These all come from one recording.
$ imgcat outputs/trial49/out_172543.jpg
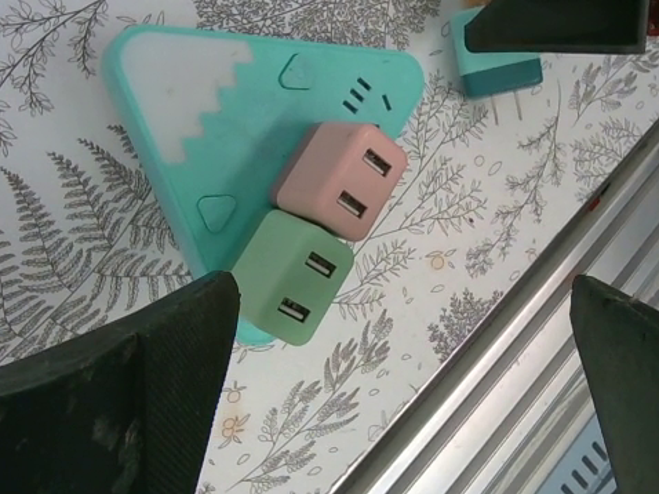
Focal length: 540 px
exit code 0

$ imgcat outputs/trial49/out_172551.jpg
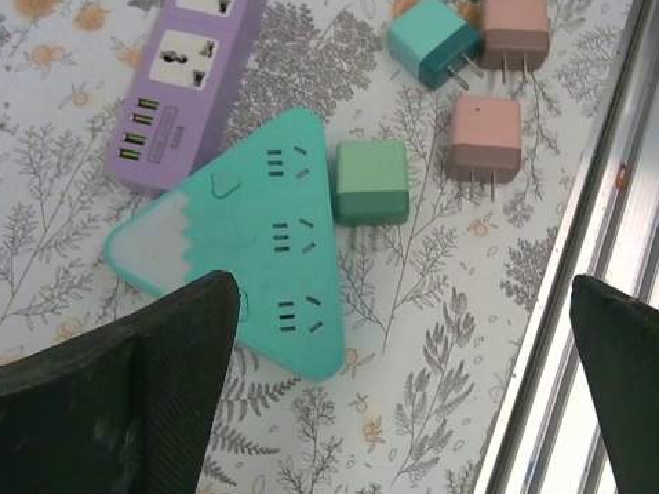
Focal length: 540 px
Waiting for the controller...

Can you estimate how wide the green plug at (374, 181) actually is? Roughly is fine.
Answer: 4cm
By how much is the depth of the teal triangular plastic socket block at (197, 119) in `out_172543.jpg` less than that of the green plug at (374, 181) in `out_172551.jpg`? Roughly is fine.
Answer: 10cm
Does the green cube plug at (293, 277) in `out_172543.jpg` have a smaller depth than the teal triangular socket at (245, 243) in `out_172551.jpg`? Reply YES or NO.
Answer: YES
